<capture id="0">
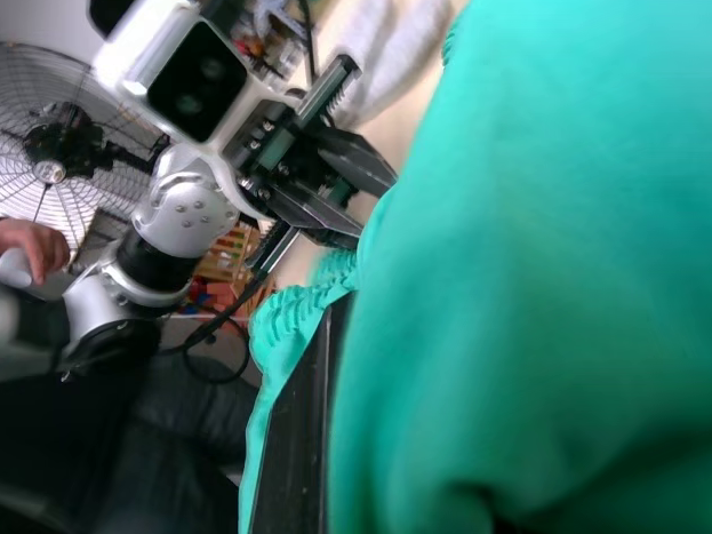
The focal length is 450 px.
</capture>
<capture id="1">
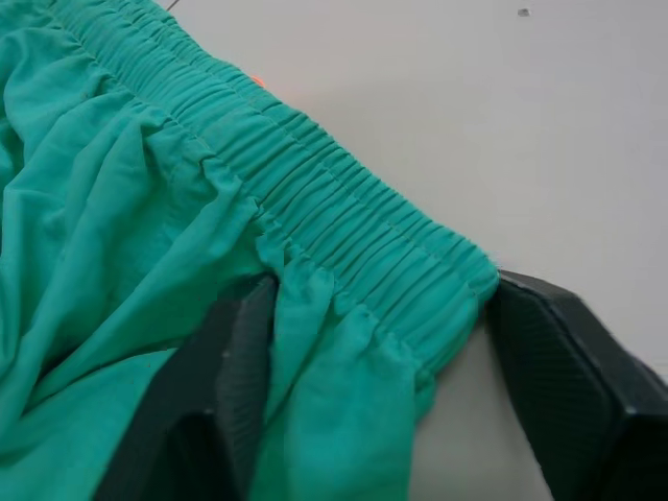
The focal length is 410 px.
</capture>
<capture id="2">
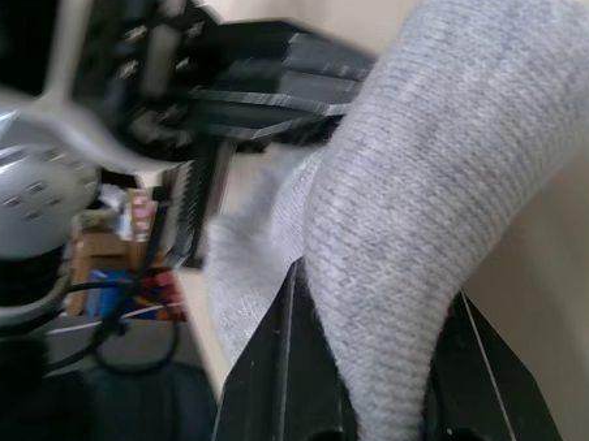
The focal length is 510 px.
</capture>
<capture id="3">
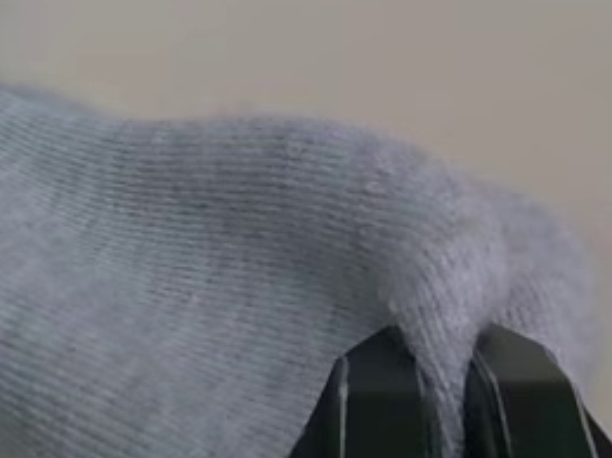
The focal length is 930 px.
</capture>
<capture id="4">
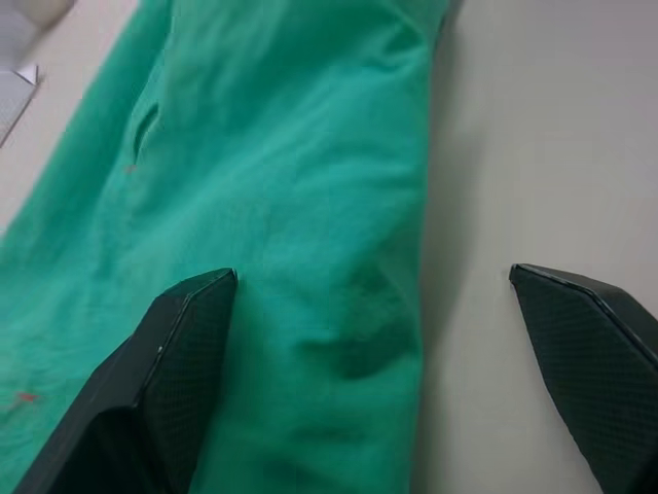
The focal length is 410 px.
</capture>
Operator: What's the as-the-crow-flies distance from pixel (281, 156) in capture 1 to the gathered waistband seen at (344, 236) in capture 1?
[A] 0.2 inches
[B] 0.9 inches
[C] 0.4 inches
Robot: B
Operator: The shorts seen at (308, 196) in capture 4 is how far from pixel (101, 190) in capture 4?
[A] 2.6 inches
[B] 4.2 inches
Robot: B
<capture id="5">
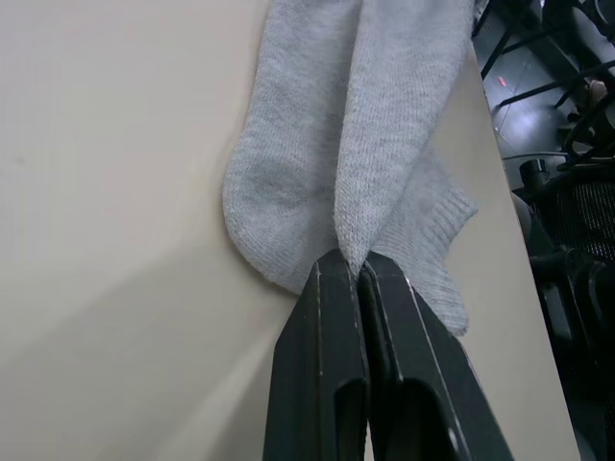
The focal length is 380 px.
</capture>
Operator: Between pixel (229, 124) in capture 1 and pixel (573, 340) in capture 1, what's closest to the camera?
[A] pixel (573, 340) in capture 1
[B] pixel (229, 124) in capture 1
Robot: A
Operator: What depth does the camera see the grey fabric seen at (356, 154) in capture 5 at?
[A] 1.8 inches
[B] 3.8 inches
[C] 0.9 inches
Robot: B
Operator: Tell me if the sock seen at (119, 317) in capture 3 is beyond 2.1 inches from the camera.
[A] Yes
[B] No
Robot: A
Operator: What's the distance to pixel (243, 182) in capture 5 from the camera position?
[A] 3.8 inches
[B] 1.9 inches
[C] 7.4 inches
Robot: A
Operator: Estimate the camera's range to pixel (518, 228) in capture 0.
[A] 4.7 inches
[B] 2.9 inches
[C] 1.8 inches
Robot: B
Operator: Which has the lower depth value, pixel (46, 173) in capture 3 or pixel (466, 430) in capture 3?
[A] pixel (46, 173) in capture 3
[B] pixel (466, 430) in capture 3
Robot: B
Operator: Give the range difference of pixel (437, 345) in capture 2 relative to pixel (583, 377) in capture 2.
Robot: -0.9 inches.
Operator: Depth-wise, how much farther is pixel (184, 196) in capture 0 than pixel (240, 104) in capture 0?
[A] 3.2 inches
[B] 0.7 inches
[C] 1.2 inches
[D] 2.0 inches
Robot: A
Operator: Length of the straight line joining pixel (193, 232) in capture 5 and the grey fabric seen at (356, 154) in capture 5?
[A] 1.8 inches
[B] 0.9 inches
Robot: A
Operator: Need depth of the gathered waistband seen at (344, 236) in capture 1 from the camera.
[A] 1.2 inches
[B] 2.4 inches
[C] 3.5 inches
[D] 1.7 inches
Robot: C
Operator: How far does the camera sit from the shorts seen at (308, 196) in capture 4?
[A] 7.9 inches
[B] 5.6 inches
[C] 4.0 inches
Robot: C
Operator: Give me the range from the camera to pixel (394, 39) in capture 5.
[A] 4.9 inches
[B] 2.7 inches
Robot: A
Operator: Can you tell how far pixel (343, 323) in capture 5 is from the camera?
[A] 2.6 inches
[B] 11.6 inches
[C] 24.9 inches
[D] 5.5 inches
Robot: A
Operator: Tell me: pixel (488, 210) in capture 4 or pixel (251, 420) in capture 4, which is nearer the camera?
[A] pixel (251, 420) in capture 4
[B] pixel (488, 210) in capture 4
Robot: A
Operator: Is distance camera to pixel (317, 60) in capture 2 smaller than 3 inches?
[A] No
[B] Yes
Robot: A
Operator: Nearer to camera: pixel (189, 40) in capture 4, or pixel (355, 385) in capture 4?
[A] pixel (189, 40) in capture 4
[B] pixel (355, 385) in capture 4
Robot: B
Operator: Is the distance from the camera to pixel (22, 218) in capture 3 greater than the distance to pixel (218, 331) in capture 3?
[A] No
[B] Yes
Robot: B
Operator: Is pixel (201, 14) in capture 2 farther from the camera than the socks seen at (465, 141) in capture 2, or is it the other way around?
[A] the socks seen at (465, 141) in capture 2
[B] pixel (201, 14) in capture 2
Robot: B
